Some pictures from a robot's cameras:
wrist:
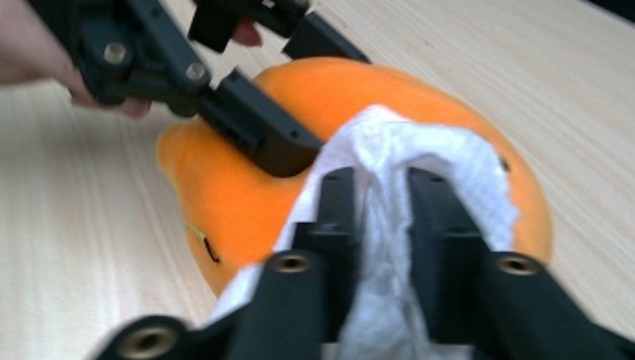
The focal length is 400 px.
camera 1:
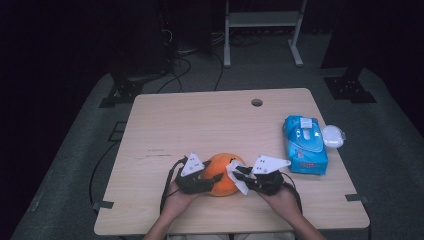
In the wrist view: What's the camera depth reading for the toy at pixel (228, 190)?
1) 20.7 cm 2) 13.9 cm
2
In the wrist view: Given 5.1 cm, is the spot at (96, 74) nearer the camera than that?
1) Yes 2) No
2
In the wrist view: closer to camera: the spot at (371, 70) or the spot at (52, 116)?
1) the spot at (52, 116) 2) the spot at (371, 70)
2
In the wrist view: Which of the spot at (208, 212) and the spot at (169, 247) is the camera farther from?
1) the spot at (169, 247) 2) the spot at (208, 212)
1
